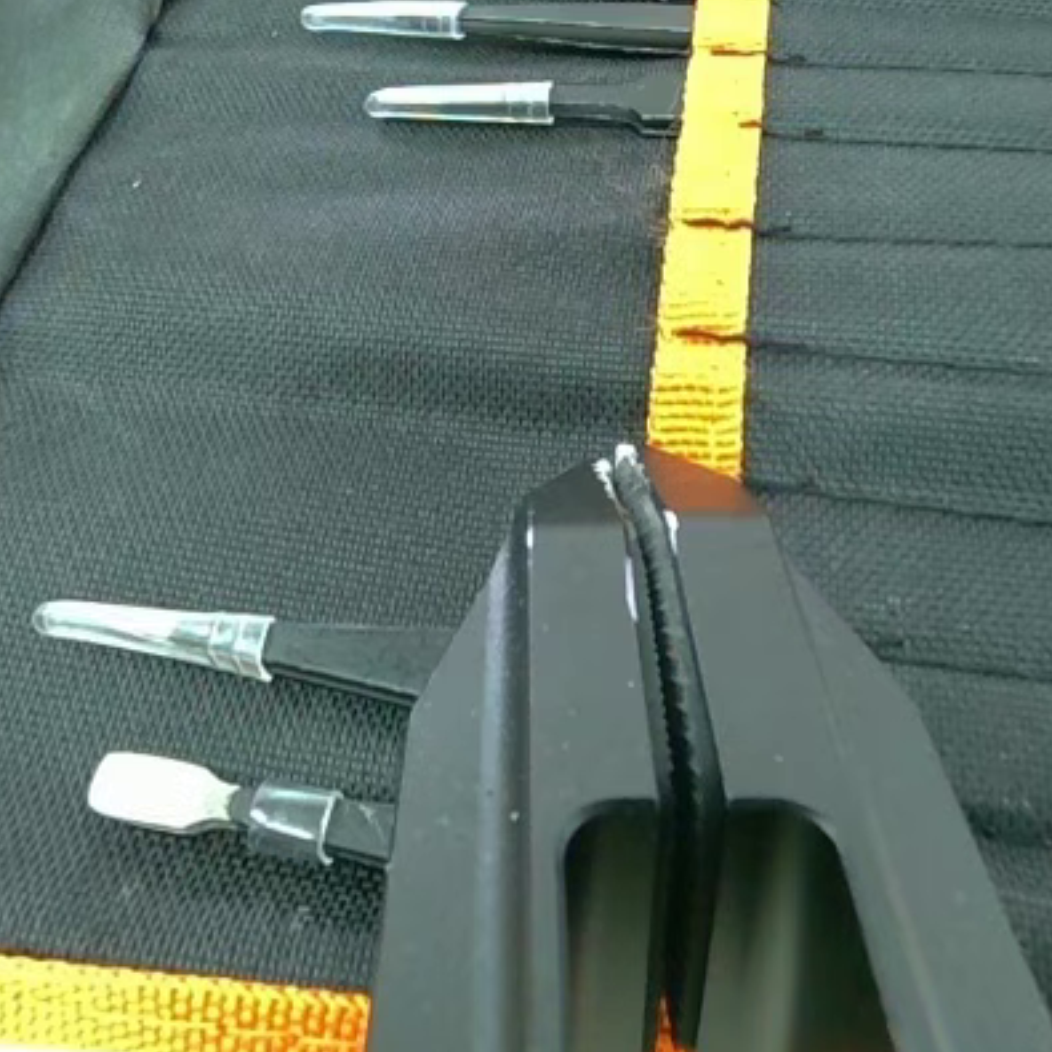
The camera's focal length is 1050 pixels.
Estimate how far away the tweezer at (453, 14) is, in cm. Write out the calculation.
Actual size ≈ 5.9 cm
Edge pixels: (313, 5), (690, 31)
Size in pixels = √((690 − 313)² + (31 − 5)²) = 378 px
Depth = focal length × actual size ÷ size in pixels = 1050 × 5.9 ÷ 378 = 16.4 cm
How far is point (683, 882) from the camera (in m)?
0.060
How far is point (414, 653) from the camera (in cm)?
10.3
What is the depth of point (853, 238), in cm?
12.7
